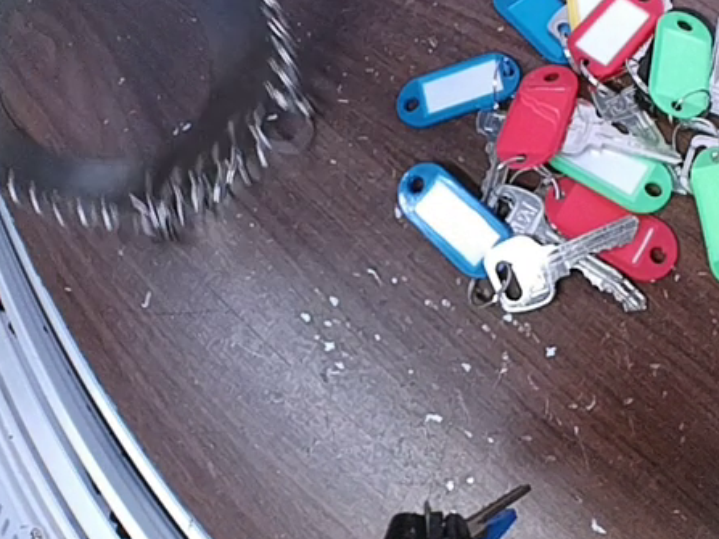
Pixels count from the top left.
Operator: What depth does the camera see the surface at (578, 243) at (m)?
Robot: I'd say 0.165 metres.
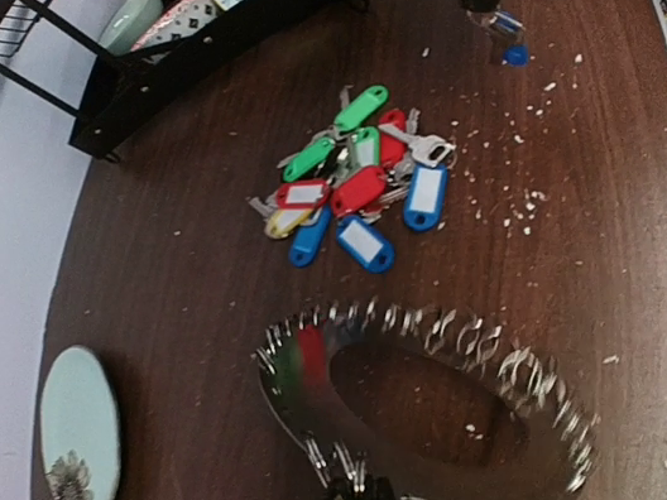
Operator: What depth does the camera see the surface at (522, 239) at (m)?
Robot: I'd say 0.225 metres.
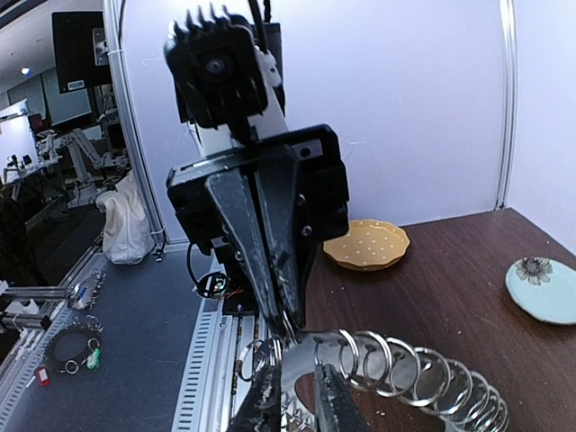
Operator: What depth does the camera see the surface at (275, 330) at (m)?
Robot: I'd say 0.112 metres.
